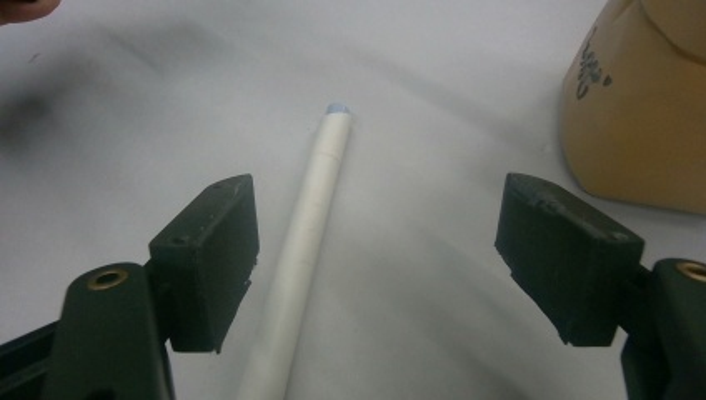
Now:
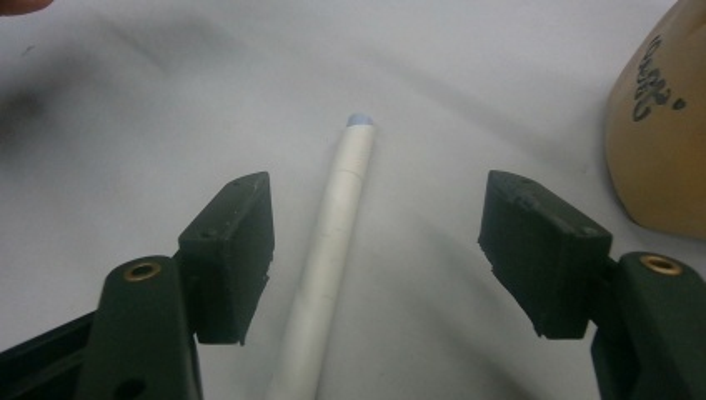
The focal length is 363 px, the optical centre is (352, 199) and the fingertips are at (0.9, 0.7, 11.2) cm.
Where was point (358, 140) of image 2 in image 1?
[335, 126]
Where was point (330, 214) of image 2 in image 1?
[308, 193]
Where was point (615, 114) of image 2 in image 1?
[566, 95]
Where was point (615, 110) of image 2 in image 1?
[566, 92]
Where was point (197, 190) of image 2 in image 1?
[190, 178]
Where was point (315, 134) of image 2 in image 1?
[297, 124]
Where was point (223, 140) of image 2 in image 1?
[214, 133]
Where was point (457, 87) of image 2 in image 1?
[429, 78]
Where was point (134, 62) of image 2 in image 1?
[131, 65]
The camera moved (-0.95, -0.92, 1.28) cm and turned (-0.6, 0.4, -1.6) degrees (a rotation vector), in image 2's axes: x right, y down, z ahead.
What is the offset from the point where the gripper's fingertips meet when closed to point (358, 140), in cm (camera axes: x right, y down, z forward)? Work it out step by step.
Same point in image 1: (335, 126)
Lens distortion: small
Without the rotation = (335, 126) rotated by (0.6, -0.4, 1.6) degrees = (335, 122)
Shift in x = 335 − 358 = -23 px
Pixels from centre = 335 − 352 = -17 px
Depth = (focal length × move right − pixels from centre × move ahead) / shift = (363 × (-0.95) − (-17) × 1.28) / (-23) = (-344.85 − (-21.76)) / (-23) = -323.09 / (-23) = 14.0 cm
Right of the camera = (x − centre x) × depth / focal length = (358 − 352) × 14.0 / 363 = 0.2 cm
Down from the camera = (y − centre y) × depth / focal length = (140 − 199) × 14.0 / 363 = -2.3 cm
Offset = (right, down, depth) − fingertips = (0.2, -2.3, 14.0) − (0.9, 0.7, 11.2) = (-0.7, -3.0, 2.8) cm
Between the fingers? no
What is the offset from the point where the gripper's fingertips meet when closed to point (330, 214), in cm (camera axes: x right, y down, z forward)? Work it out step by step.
Same point in image 1: (308, 193)
Lens distortion: small
Without the rotation = (308, 193) rotated by (0.6, -0.4, 1.6) degrees = (306, 188)
Shift in y = 188 − 214 = -26 px
Pixels from centre = 188 − 199 = -11 px
Depth = (focal length × move down − pixels from centre × move ahead) / shift = (363 × (-0.92) − (-11) × 1.28) / (-26) = (-333.96 − (-14.08)) / (-26) = -319.88 / (-26) = 12.3 cm
Right of the camera = (x − centre x) × depth / focal length = (330 − 352) × 12.3 / 363 = -0.7 cm
Down from the camera = (y − centre y) × depth / focal length = (214 − 199) × 12.3 / 363 = 0.5 cm
Offset = (right, down, depth) − fingertips = (-0.7, 0.5, 12.3) − (0.9, 0.7, 11.2) = (-1.6, -0.2, 1.1) cm
Between the fingers? maybe
